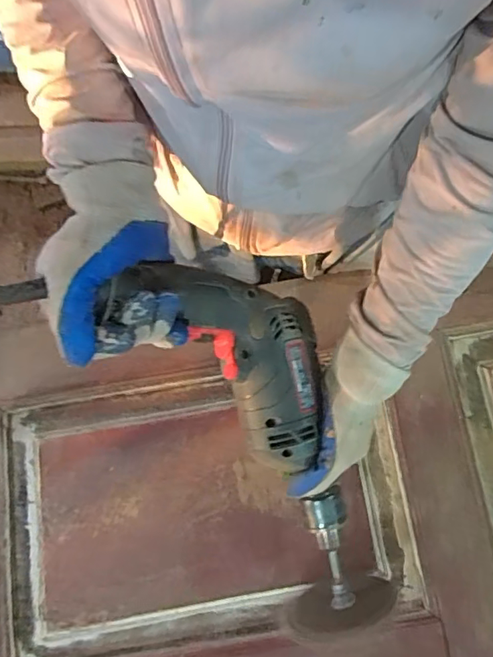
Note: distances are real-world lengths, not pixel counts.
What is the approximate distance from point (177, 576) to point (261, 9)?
52.2 centimetres

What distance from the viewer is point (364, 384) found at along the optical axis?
1.341 ft

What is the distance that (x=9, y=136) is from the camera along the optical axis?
161.2 cm

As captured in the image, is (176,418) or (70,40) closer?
(70,40)

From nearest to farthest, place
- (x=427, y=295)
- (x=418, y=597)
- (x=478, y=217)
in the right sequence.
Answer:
(x=478, y=217) < (x=427, y=295) < (x=418, y=597)

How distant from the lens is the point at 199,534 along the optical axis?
0.558 metres

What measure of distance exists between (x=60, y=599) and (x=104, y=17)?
0.539 m

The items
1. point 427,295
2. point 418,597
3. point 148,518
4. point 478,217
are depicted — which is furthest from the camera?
point 148,518

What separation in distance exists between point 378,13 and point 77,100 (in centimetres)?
21.7

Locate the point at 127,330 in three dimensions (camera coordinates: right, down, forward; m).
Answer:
(-0.073, 0.004, 0.359)

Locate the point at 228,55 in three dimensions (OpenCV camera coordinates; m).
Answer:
(-0.004, -0.112, 0.229)

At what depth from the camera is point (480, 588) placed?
47.7 cm

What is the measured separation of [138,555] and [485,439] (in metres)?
0.402

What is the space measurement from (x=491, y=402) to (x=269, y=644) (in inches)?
13.85

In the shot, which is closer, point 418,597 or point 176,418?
point 418,597

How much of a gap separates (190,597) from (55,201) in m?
1.385

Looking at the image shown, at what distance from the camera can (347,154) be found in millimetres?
359

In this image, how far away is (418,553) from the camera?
0.495 meters

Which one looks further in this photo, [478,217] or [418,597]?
[418,597]

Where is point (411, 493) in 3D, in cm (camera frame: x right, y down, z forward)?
(18.2, 18.0, 51.4)

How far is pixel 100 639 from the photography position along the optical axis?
0.557 m

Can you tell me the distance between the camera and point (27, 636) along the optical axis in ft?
1.858

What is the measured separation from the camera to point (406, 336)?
38.9cm
